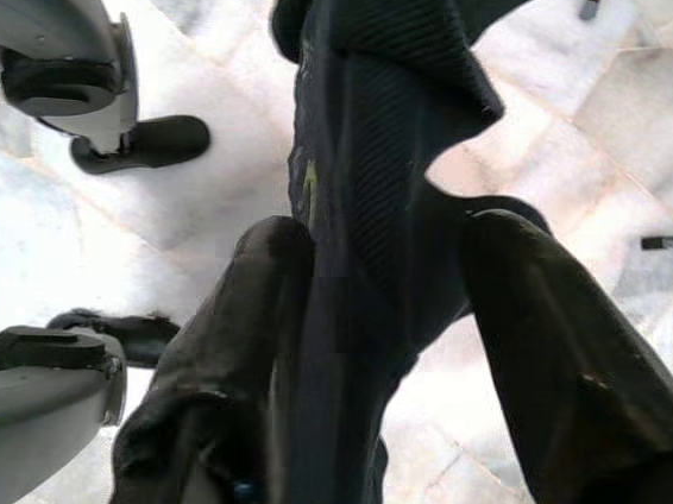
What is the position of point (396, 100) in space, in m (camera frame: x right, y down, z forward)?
(0.011, -0.027, 0.086)

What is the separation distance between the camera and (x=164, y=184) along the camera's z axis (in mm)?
683

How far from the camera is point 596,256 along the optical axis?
79.3 cm

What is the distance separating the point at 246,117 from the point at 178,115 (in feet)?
0.310

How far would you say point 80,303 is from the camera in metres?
0.659

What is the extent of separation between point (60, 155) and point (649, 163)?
3.052 ft

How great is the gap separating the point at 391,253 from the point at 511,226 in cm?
2.2

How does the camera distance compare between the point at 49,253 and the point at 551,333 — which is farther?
the point at 49,253

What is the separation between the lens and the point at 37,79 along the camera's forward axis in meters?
0.325

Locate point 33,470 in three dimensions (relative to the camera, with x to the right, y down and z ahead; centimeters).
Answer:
(-17.5, 12.6, 28.2)

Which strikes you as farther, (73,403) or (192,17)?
(192,17)

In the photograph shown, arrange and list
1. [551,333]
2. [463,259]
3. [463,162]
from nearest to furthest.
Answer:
[551,333] < [463,259] < [463,162]

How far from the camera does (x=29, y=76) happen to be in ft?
1.058

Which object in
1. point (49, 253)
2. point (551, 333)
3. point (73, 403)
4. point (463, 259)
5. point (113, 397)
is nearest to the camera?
point (551, 333)

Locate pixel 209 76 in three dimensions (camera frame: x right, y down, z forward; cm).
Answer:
(-18.4, -25.5, 70.4)

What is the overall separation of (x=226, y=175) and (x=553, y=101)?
1.803ft

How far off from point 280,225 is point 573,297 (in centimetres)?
5.1

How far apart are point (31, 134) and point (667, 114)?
100.9 centimetres

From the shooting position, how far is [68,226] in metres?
0.661

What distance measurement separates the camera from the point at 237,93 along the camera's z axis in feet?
2.332

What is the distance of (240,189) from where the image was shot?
27.63 inches

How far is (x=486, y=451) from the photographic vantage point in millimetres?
746

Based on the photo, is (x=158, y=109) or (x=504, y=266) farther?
(x=158, y=109)
